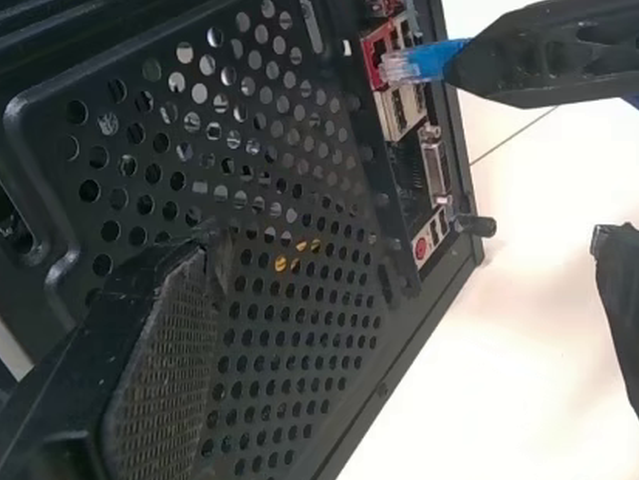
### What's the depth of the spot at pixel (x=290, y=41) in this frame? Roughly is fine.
17cm

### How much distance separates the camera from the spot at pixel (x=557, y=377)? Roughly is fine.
23cm

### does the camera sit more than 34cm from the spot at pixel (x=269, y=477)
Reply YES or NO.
NO

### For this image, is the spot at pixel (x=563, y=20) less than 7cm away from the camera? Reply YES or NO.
NO

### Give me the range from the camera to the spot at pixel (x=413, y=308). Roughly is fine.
25cm

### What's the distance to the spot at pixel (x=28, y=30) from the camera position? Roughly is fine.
12cm

